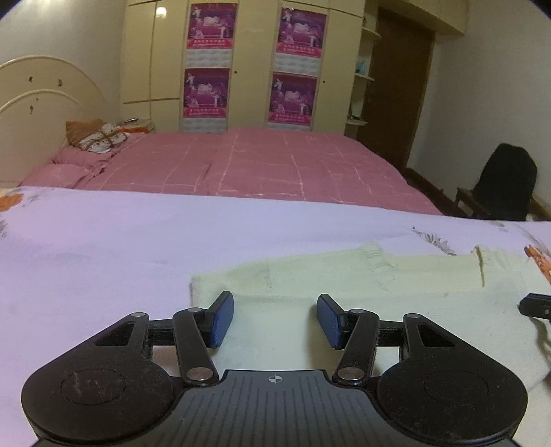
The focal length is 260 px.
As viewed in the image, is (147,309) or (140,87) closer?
(147,309)

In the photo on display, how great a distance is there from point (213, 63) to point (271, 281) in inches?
88.09

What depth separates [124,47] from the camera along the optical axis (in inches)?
58.33

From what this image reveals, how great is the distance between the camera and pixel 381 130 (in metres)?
2.699

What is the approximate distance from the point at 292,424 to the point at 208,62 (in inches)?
92.01

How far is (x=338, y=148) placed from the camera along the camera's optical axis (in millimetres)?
1446

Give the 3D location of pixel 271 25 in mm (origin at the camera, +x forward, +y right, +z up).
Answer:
(1574, -27, 1766)

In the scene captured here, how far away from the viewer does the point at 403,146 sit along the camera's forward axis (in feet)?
9.357

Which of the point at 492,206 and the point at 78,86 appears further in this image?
the point at 492,206

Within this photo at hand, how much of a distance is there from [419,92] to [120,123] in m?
3.293

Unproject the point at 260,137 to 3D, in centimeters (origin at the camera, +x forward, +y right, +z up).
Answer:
(143.5, -8.6, 60.0)

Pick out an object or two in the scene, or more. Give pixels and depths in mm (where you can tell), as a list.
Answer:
- pale cream knitted garment (344, 285): 160 mm
- pink checked cover (258, 165): 1054 mm
- dark chair (502, 186)
- lilac floral cloth (103, 240): 182 mm
- cream headboard (41, 103)

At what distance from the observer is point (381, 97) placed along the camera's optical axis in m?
2.455

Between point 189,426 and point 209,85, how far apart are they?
2322mm

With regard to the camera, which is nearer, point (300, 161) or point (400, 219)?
point (400, 219)

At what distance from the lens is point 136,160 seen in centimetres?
112.7

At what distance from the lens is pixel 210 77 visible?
1813mm

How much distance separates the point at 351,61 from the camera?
5.956 ft
